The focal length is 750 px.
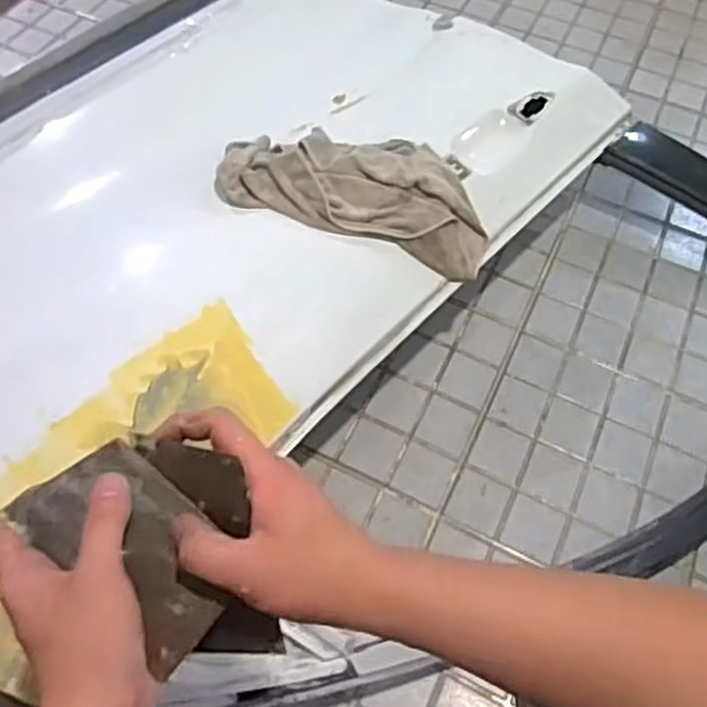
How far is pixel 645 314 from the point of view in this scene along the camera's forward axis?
120.8cm

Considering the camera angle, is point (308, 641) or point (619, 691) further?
point (308, 641)

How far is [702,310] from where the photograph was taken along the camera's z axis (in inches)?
47.88

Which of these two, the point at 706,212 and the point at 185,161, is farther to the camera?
the point at 706,212

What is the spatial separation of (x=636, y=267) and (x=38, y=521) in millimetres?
1055

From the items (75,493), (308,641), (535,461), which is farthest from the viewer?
(535,461)

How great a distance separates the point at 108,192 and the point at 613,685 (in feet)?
3.235

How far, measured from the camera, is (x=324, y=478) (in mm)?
1075

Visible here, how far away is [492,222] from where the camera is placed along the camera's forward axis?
1058mm

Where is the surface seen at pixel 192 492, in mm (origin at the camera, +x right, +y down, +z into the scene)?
(-93, 77, 467)

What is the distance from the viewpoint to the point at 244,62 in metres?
1.236

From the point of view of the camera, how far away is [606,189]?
1.338m

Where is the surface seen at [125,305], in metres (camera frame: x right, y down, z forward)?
(-0.316, -0.075, 1.071)

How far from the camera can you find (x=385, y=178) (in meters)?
1.014

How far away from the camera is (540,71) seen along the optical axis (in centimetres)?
117.0

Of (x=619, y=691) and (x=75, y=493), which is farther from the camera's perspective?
(x=75, y=493)

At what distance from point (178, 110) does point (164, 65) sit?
0.121 metres

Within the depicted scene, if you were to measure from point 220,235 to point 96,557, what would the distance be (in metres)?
0.681

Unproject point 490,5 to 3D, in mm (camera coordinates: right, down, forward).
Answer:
(324, -827, 1650)

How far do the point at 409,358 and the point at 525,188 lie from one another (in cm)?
31.5

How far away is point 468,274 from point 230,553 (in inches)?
26.31

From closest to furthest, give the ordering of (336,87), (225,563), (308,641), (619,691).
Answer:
1. (619,691)
2. (225,563)
3. (308,641)
4. (336,87)

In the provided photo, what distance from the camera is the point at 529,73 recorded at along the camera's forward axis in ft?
3.838
